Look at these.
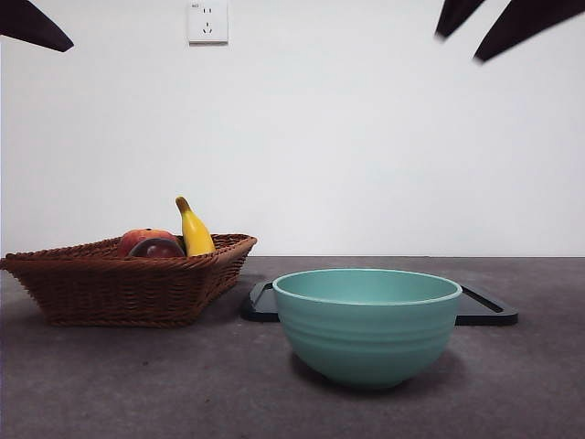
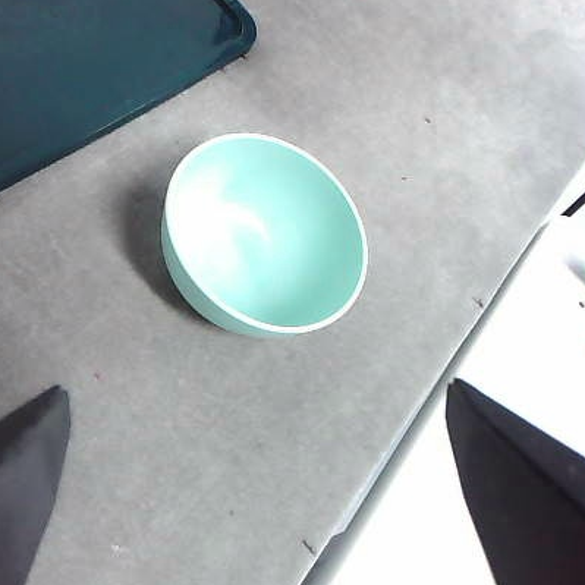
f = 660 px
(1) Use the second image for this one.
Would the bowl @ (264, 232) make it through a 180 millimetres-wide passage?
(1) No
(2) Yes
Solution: (2) Yes
